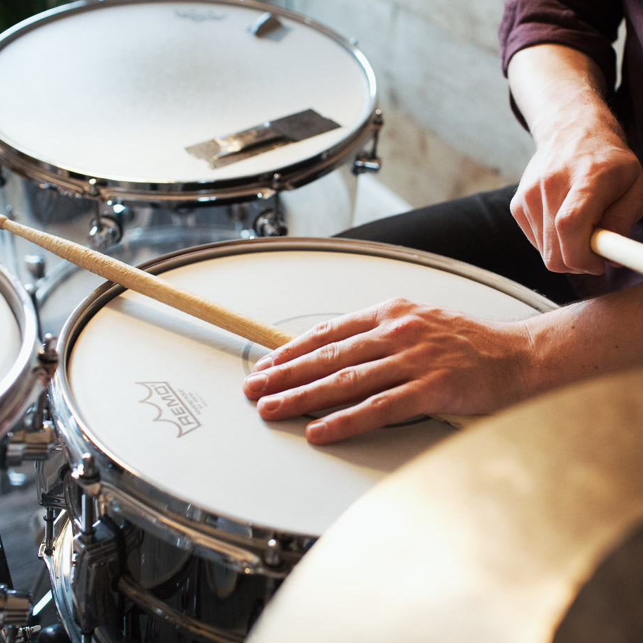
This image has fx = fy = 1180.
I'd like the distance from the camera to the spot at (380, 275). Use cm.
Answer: The range from the camera to the spot at (380, 275) is 94.9 cm.
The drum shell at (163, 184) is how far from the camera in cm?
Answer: Along the camera's viewing axis, the drum shell at (163, 184) is 102.7 cm out.
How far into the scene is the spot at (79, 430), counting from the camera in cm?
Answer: In this image, the depth of the spot at (79, 430) is roughly 76.0 cm.
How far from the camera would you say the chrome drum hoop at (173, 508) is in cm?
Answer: The camera is separated from the chrome drum hoop at (173, 508) by 73.1 cm.
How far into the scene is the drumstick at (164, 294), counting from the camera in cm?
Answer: The drumstick at (164, 294) appears at a camera distance of 85.2 cm.
